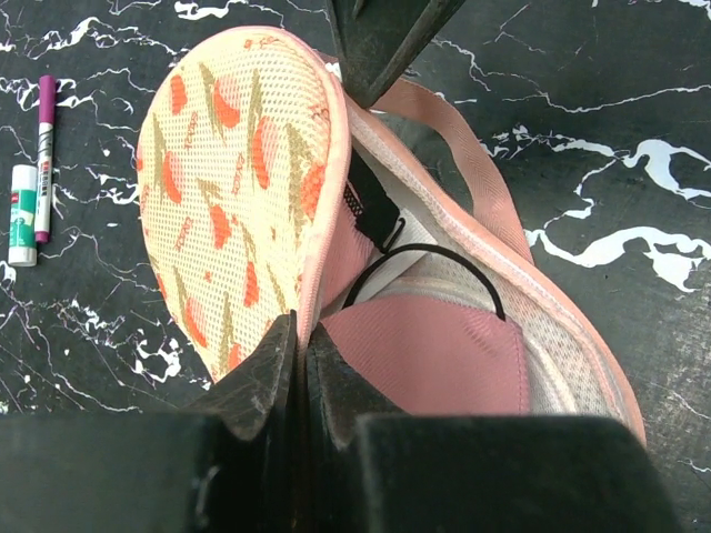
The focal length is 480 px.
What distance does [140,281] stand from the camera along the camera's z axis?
1.057 ft

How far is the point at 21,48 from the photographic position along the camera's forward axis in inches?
16.08

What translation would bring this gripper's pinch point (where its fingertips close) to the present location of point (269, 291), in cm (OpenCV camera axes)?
(-1.3, -1.1, 1.7)

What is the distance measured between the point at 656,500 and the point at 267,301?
14.2cm

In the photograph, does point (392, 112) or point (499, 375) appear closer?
point (499, 375)

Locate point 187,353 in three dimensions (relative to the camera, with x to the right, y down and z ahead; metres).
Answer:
(-0.109, 0.056, 0.301)

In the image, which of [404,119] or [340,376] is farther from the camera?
[404,119]

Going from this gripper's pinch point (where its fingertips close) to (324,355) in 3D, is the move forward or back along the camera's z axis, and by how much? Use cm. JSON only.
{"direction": "back", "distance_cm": 4.1}

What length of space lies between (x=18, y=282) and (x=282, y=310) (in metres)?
0.330

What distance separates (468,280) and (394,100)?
10.2 cm

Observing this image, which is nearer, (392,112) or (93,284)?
(392,112)

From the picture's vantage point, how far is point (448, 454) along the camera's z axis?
0.033m

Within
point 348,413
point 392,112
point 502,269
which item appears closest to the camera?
point 348,413

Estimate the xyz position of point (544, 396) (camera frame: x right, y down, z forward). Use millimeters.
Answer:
(78, 54, 205)

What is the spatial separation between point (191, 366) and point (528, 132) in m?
0.237

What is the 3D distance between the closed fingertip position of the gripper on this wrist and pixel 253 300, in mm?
34

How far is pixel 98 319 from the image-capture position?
0.332 m

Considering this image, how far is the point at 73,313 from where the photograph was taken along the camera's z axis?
0.341 meters

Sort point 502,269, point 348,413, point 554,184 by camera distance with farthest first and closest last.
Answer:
point 554,184 > point 502,269 > point 348,413

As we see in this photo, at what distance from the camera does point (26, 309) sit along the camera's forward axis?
0.360 meters

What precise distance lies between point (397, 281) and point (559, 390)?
80mm

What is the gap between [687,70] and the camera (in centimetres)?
22.9

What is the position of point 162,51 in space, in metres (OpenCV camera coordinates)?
(-0.143, -0.160, 0.344)

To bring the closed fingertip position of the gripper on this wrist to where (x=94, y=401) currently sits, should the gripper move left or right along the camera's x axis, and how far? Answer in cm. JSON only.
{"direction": "left", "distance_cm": 16.8}

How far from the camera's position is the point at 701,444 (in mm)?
209

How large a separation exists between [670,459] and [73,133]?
43.4 cm

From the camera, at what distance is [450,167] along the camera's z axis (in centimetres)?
25.8
